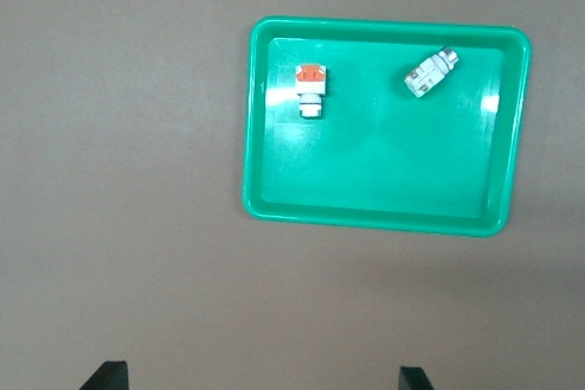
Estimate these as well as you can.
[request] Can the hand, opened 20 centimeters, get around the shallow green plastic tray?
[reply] no
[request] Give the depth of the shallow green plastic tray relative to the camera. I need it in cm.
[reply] 59.6
